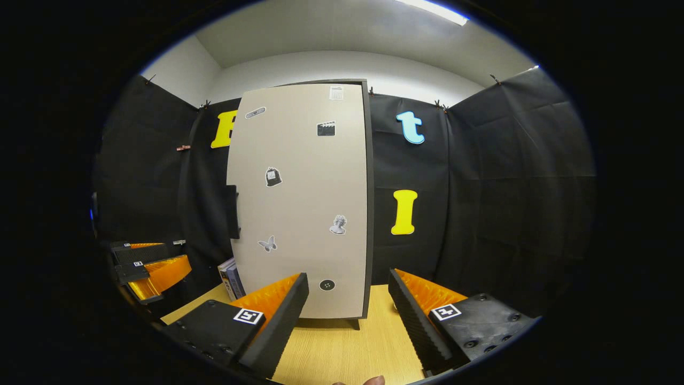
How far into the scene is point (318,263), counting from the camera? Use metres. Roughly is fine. approximately 0.32 m
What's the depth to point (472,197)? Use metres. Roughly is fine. approximately 0.73 m
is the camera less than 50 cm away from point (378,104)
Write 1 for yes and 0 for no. 0
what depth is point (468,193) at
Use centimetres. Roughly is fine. approximately 76 cm
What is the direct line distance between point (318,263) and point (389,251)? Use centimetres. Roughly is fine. approximately 74 cm
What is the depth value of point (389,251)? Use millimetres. approximately 942 mm
